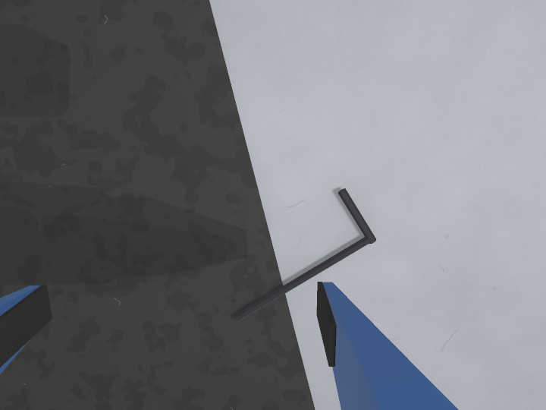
fingertips → point (485, 403): 7.0 in
up-down alignment to point (221, 168), tool frame: Up 1.5 in
point (437, 42) alignment move from the gripper axis: Right 4.0 in / up 3.6 in
forward reach from fingertips to point (221, 168): 2.0 in
